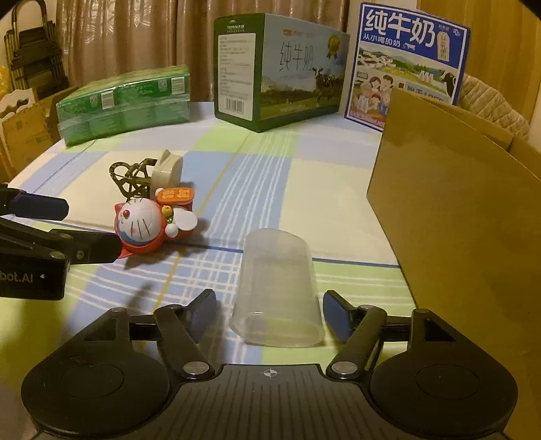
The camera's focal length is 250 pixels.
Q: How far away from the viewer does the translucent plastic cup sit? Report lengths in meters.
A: It's 0.117m away.
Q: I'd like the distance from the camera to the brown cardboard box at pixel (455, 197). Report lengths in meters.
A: It's roughly 0.122m from the lens.
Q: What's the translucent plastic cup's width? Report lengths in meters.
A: My estimate is 0.043m.
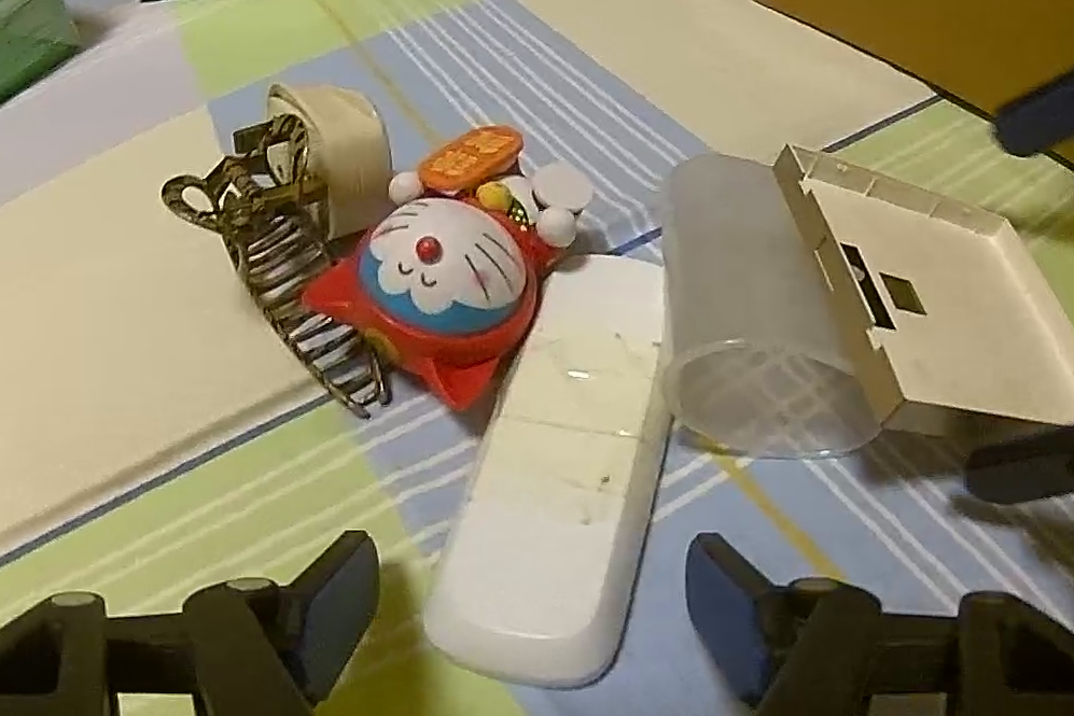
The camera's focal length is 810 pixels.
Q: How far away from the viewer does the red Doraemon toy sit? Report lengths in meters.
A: It's 0.178m away.
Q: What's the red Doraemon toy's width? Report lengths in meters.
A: My estimate is 0.040m.
